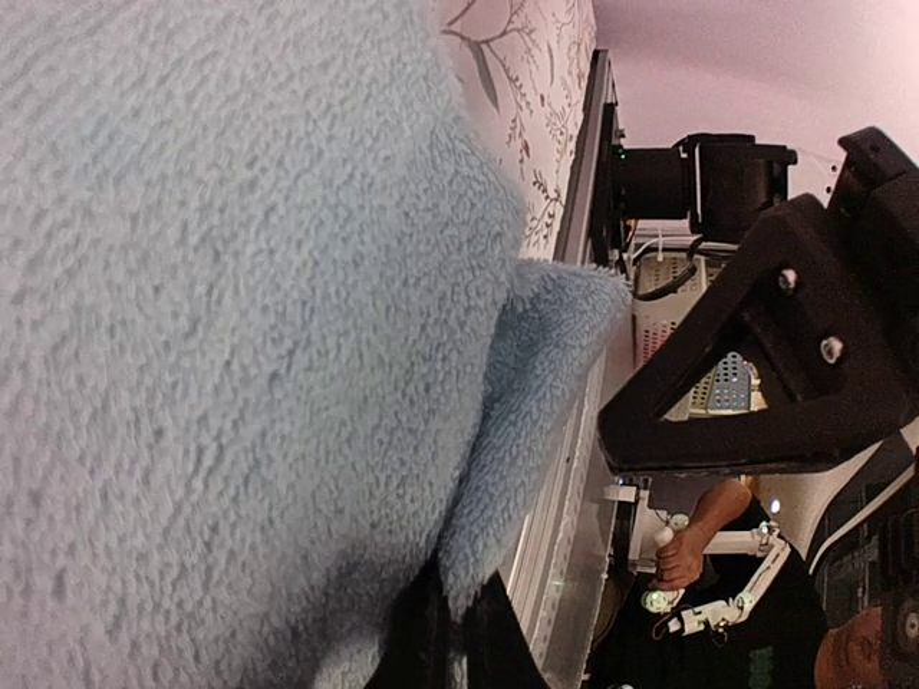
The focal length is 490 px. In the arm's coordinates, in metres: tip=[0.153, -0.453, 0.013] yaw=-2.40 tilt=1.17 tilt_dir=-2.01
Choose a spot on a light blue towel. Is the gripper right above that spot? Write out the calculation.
Light blue towel: at (292, 373)
Where the gripper would land: (443, 581)
Gap right in the image ≈ -0.038 m
Gap up in the image ≈ 0.051 m
Image right, in the arm's axes = (cos(yaw), sin(yaw)) = (cos(-2.40), sin(-2.40)) = (-0.737, -0.675)
Image up, in the arm's axes = (-sin(yaw), cos(yaw)) = (0.675, -0.737)
Move = gap right × image right + gap up × image up = -0.038 × (-0.737, -0.675) + 0.051 × (0.675, -0.737) = (0.062, -0.012) m
New position = tip + move = (0.153, -0.453) + (0.062, -0.012) = (0.215, -0.465) m
Distance to move = √(0.062² + (-0.012)²) = 0.063 m
Lined up (within 0.02 m)? 0.063 ≥ 0.02, so no
